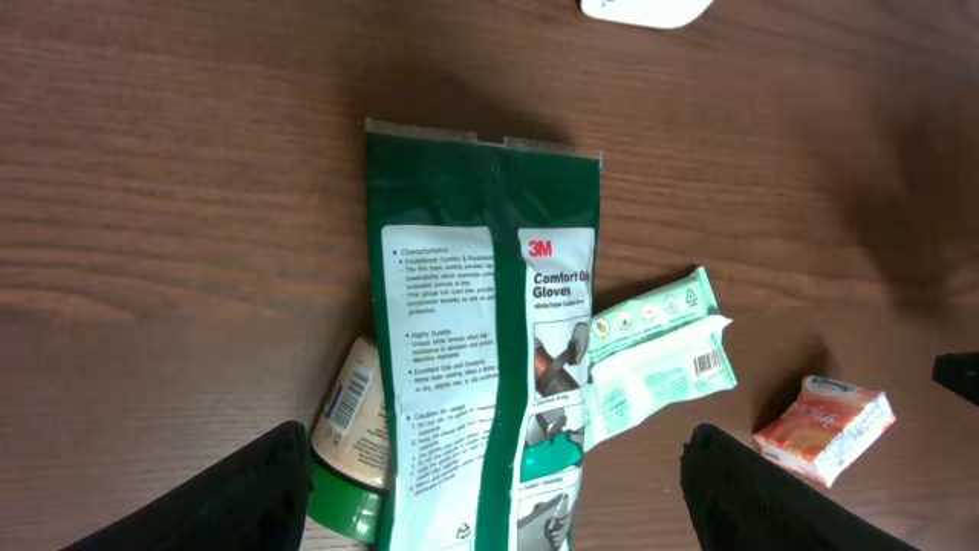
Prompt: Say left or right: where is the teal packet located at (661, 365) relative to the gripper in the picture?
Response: Right.

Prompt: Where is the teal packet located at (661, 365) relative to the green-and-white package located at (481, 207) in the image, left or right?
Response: Right.

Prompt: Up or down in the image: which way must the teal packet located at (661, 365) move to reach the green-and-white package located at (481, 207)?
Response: Up.

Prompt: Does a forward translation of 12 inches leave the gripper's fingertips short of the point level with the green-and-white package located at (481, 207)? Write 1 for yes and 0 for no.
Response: 0

